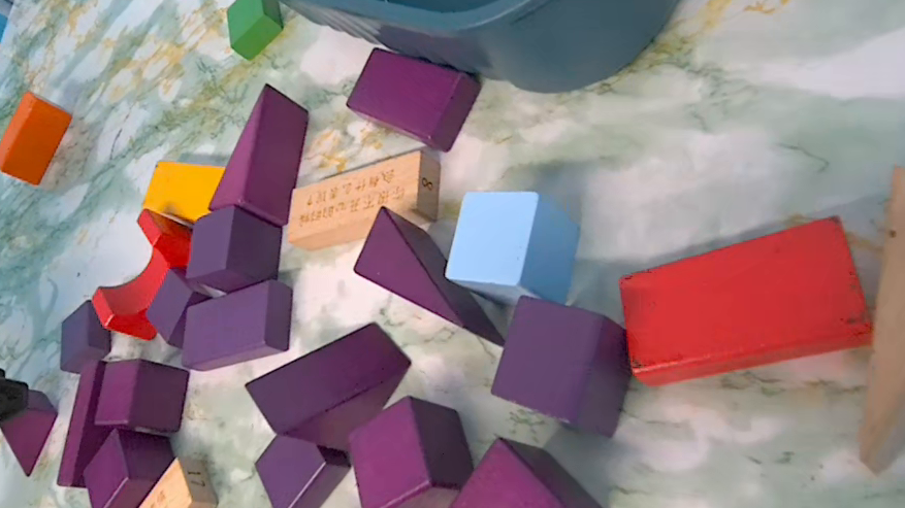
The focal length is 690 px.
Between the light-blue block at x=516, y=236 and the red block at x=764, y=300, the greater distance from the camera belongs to the light-blue block.
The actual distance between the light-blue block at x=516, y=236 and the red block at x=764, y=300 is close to 7.2 cm.
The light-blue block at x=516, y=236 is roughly 4.1 cm across.
